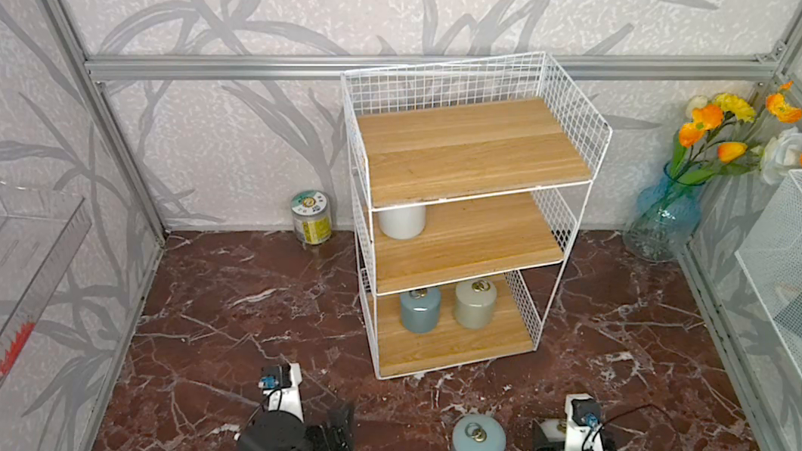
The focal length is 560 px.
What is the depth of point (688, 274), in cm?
118.3
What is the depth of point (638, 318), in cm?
108.9
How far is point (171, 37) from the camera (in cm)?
93.9
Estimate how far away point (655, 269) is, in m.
1.17
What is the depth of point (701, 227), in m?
1.23
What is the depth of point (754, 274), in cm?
88.0
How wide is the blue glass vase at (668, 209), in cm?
11.6
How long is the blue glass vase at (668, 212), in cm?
21.7
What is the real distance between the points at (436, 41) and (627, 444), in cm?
74.9
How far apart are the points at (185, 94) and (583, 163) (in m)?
0.72
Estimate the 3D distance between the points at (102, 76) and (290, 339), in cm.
56.3
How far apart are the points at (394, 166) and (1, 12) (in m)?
0.61
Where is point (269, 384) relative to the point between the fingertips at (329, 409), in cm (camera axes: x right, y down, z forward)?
-5.9, -6.0, -12.3
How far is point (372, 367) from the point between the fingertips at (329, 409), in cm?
19.2
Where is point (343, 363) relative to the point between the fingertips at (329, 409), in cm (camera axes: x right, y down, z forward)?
0.0, -3.5, 20.5
